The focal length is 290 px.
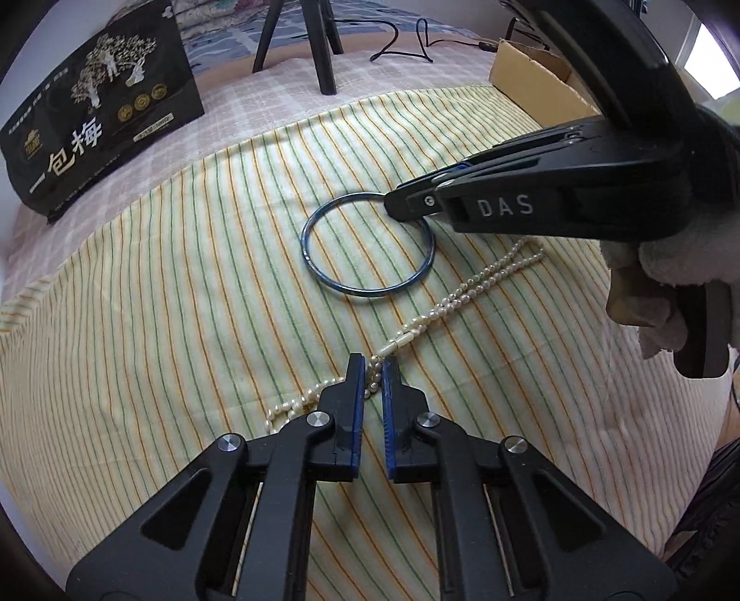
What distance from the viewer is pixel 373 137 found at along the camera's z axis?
0.185 meters

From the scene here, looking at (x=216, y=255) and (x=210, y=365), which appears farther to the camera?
(x=216, y=255)

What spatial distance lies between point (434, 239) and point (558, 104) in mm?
210

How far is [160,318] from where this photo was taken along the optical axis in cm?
12.1

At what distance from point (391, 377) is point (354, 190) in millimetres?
112

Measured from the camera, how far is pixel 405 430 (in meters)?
0.073

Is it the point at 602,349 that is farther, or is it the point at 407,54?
the point at 407,54

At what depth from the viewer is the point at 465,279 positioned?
0.140 metres

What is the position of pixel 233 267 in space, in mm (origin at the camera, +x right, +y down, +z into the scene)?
(-72, -13, 137)

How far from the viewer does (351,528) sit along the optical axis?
0.090 m

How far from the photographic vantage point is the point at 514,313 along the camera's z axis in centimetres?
13.4

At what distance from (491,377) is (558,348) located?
0.046m

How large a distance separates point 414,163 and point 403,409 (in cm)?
15.5

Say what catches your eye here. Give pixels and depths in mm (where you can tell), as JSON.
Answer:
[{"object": "cardboard box", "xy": [536, 78], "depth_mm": 187}, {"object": "cable", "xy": [423, 44]}, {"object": "blue bangle", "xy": [323, 277]}, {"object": "striped yellow cloth", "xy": [162, 301], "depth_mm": 125}, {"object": "black tripod", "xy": [319, 46]}, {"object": "black snack bag", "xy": [93, 106]}]

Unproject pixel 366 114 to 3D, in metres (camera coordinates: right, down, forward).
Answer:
(-0.003, -0.144, 0.200)

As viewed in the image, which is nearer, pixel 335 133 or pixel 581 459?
pixel 581 459

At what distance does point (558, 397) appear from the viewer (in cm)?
11.6

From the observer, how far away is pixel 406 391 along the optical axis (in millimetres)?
91
